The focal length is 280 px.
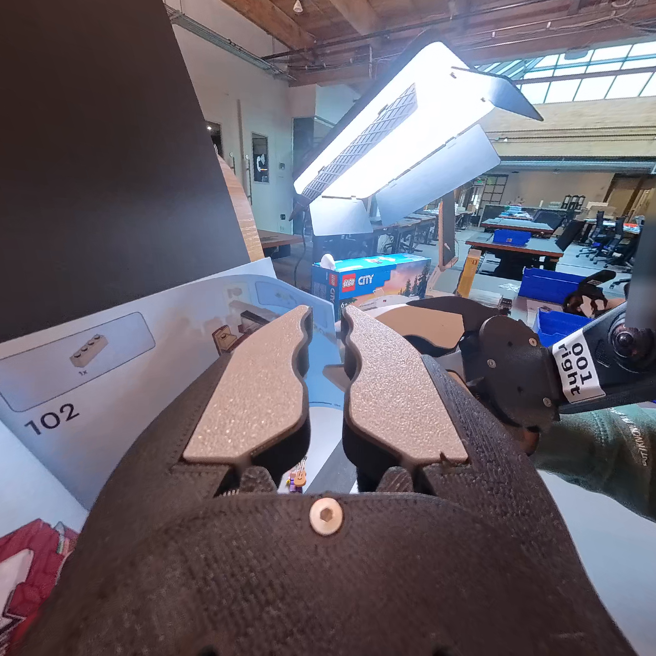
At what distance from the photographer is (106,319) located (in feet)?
0.384

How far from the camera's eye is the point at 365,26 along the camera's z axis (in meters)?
3.869

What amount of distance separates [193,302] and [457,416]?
15.2cm

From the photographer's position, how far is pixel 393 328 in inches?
6.71

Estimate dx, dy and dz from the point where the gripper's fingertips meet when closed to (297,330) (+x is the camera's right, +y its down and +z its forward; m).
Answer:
(-0.011, 0.010, -0.038)

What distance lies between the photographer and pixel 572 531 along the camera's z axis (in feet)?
1.058

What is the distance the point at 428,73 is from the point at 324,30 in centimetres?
581.2

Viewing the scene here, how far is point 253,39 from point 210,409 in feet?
20.262

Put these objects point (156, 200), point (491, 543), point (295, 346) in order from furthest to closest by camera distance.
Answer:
point (156, 200) → point (295, 346) → point (491, 543)

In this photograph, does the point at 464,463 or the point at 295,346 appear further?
the point at 295,346

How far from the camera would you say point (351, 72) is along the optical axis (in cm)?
466.1

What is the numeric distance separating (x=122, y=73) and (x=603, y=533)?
597 millimetres

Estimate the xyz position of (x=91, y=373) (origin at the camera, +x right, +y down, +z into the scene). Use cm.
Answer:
(-9.5, 1.8, 11.1)

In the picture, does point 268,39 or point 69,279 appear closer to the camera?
point 69,279

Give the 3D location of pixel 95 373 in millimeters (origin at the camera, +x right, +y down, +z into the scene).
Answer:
(-94, 18, 112)

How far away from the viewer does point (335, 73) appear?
4.773 m

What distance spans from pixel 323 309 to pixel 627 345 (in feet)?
0.495

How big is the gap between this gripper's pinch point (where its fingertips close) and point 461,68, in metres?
0.358

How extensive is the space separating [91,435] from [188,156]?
0.559ft

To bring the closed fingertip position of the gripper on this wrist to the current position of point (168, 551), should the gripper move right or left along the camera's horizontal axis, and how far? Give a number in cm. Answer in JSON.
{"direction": "left", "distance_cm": 2.6}

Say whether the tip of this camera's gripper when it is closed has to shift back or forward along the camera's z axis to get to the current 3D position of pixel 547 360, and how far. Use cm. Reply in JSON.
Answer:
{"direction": "forward", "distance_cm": 4.1}

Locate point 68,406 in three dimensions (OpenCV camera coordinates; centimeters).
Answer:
(-9.9, 3.0, 10.5)

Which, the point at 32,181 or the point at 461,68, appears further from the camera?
the point at 461,68

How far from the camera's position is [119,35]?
0.479 ft

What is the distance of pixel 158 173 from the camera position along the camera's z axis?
0.522 ft

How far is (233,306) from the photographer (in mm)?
192

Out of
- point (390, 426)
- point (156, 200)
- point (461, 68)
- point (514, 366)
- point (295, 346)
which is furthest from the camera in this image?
point (461, 68)
